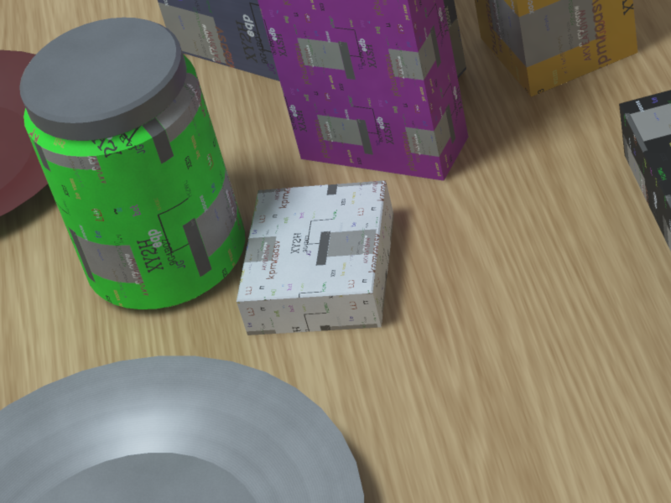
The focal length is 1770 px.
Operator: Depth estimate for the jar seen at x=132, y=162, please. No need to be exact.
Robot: 854 mm
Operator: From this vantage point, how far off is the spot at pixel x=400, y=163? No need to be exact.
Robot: 962 mm
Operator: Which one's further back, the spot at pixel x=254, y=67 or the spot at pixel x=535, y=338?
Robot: The spot at pixel x=254, y=67
